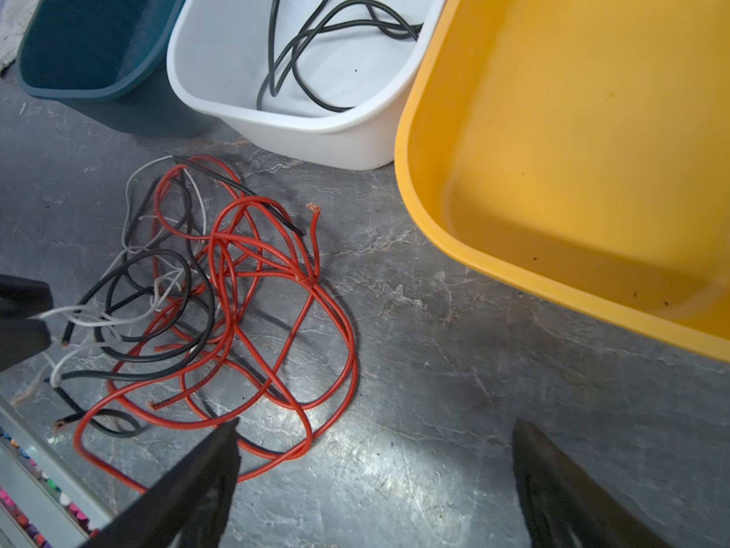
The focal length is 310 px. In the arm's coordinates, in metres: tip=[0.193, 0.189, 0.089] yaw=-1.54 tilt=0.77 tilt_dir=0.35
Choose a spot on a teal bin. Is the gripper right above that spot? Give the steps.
Teal bin: pixel (91, 60)
Where the gripper would land: (413, 399)
Gap right in the picture ≈ -0.273 m
Gap up in the picture ≈ 0.261 m
Picture right, in the arm's axes = (cos(yaw), sin(yaw)) = (cos(-1.54), sin(-1.54)) = (0.031, -1.000)
Picture up, in the arm's axes = (-sin(yaw), cos(yaw)) = (1.000, 0.031)
Move = gap right × picture right + gap up × picture up = -0.273 × (0.031, -1.000) + 0.261 × (1.000, 0.031) = (0.253, 0.281) m
Target = tip + move = (0.193, 0.189) + (0.253, 0.281) = (0.446, 0.470) m
Length of the move = √(0.253² + 0.281²) = 0.378 m
Lined up (within 0.02 m)? 0.378 ≥ 0.02, so no
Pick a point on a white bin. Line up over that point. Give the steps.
White bin: pixel (358, 67)
Where the gripper would land: (413, 399)
Gap right in the picture ≈ -0.030 m
Gap up in the picture ≈ 0.209 m
Picture right, in the arm's axes = (cos(yaw), sin(yaw)) = (cos(-1.54), sin(-1.54)) = (0.031, -1.000)
Picture up, in the arm's axes = (-sin(yaw), cos(yaw)) = (1.000, 0.031)
Move = gap right × picture right + gap up × picture up = -0.030 × (0.031, -1.000) + 0.209 × (1.000, 0.031) = (0.208, 0.036) m
Target = tip + move = (0.193, 0.189) + (0.208, 0.036) = (0.401, 0.225) m
Length of the move = √(0.208² + 0.036²) = 0.211 m
Already lined up (within 0.02 m)? 0.211 ≥ 0.02, so no
